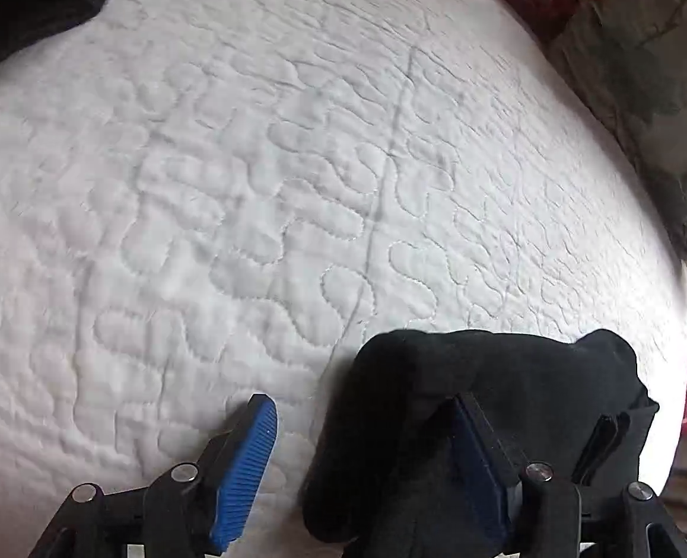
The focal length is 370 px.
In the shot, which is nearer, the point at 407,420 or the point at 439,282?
the point at 407,420

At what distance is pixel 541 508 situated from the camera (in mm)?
56

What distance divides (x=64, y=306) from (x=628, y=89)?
557 millimetres

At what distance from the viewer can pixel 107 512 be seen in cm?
5.9

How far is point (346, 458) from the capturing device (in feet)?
0.401

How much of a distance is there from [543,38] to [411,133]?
35.4 cm

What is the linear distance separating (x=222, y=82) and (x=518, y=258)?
0.629 ft

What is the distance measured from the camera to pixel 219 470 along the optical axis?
0.247ft

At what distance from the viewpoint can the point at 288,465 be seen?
0.412ft

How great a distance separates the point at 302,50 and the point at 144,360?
156 mm

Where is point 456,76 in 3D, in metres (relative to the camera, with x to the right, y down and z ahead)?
(0.074, -0.138, 0.212)

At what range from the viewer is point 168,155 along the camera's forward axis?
12.1 centimetres

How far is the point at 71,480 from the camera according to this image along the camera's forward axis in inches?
3.53

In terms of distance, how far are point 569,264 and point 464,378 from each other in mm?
185

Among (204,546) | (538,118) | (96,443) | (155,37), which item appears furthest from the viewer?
(538,118)

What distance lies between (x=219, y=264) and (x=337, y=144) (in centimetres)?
7.6

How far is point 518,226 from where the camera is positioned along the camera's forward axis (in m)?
0.216

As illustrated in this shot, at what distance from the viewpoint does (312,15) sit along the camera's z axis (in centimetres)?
16.4

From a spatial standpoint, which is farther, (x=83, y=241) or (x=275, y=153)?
(x=275, y=153)

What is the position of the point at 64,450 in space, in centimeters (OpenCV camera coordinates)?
(-10.0, 5.7, 9.1)

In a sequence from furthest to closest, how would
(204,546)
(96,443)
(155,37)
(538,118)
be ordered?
(538,118)
(155,37)
(96,443)
(204,546)

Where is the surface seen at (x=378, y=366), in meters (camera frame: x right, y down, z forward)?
(0.012, 0.030, 0.124)

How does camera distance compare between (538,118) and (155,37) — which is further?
(538,118)
